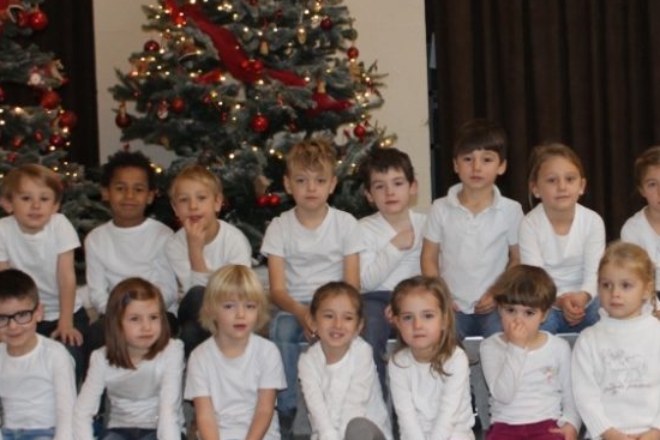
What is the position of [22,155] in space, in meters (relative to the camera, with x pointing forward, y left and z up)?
(5.76, 1.40, 0.30)

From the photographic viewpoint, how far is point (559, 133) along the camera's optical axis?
761 centimetres

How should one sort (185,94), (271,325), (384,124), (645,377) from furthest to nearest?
(384,124) > (185,94) > (271,325) > (645,377)

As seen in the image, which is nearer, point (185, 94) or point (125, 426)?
point (125, 426)

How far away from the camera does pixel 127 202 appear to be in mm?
4476

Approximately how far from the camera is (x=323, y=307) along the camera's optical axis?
148 inches

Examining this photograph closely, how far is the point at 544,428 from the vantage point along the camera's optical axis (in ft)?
12.0

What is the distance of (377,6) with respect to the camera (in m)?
7.43

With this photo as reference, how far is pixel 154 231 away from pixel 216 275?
757 millimetres

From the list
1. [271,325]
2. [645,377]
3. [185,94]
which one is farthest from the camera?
[185,94]

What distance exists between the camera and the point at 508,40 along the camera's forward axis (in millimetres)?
7537

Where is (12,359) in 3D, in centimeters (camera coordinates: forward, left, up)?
(393, 98, -43)

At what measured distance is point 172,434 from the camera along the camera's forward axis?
12.4 ft

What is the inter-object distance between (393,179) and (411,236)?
245 millimetres

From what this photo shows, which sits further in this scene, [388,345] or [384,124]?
[384,124]

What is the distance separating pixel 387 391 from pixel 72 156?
398 cm

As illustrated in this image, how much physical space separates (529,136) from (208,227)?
12.2 feet

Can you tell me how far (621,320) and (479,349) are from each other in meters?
0.60

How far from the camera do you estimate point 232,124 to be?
5.71 metres

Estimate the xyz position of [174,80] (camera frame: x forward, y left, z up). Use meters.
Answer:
(5.79, 0.72, 0.65)

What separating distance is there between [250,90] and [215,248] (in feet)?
5.19

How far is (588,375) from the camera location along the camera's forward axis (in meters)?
3.62

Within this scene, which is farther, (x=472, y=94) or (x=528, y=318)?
(x=472, y=94)
